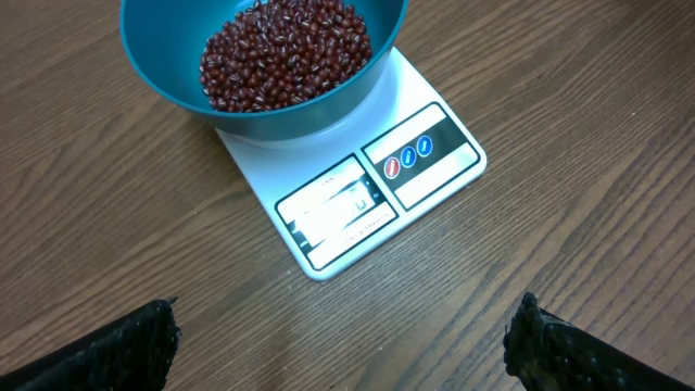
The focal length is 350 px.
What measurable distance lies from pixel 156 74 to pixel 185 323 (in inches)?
6.44

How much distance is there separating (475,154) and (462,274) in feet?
0.278

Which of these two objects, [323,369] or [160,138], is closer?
[323,369]

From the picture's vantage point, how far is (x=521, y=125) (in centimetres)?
27.4

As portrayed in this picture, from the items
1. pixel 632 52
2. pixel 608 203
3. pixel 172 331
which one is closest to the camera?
pixel 172 331

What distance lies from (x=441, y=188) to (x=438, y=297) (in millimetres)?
74

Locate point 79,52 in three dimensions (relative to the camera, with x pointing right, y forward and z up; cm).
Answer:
(-25.5, 33.0, 13.6)

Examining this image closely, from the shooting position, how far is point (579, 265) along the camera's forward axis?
0.237m

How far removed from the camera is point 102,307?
0.821ft

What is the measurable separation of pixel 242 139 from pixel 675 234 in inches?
12.31

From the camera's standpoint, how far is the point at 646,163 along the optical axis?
25.7cm

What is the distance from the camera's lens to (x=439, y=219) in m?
0.254

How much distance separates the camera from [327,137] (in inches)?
10.15

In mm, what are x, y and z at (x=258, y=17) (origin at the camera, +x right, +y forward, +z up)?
(-67, 261, 133)

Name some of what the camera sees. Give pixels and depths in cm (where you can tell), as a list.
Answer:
- rectangular display (330, 206): 24.5 cm
- scale (441, 186): 24.8 cm
- bowl (163, 80)

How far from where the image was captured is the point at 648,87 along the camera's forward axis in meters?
0.277

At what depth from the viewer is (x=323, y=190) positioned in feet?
0.812

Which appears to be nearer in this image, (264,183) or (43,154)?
(264,183)
